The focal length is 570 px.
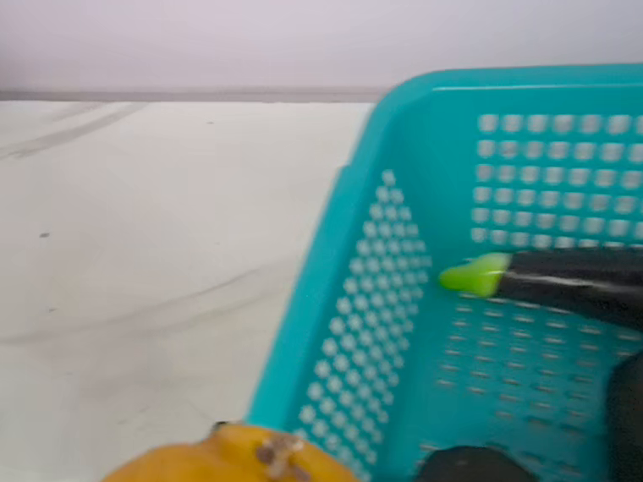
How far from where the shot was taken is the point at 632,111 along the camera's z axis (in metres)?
0.30

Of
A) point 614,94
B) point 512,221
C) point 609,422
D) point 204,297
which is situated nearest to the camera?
point 609,422

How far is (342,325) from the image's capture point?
273 millimetres

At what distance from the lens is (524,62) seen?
456mm

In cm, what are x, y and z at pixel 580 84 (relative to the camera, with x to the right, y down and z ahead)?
(10.9, -6.3, 30.3)

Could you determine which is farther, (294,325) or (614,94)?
(614,94)

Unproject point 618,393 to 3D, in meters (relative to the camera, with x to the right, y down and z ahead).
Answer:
(0.121, 0.063, 0.277)

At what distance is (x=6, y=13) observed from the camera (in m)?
0.57

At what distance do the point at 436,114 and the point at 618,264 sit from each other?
11.1 cm

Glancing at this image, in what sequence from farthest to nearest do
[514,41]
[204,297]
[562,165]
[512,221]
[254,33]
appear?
[254,33]
[514,41]
[204,297]
[512,221]
[562,165]

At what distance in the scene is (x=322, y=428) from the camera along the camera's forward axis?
10.14 inches

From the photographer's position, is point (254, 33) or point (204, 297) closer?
point (204, 297)

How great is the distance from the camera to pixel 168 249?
0.44 meters

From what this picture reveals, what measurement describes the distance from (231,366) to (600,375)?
0.20 metres

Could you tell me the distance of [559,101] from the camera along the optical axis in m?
0.31

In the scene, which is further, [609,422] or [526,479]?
[609,422]

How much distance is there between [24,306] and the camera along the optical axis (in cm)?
43.2

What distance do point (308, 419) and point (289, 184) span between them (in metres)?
0.23

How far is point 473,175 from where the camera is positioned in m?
0.34

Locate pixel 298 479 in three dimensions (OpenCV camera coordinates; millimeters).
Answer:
(-4, 31, 78)

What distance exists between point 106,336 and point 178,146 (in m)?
0.18

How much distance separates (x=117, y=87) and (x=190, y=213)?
8.99 inches

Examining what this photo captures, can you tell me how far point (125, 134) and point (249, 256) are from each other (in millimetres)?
210
